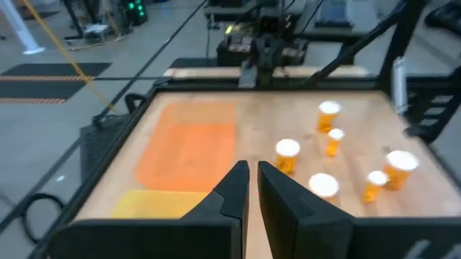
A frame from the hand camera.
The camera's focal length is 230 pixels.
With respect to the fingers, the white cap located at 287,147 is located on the right.
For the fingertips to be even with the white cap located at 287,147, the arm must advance 32.7 cm.
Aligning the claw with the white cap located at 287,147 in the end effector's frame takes 9.6 cm right and 13.1 cm down.
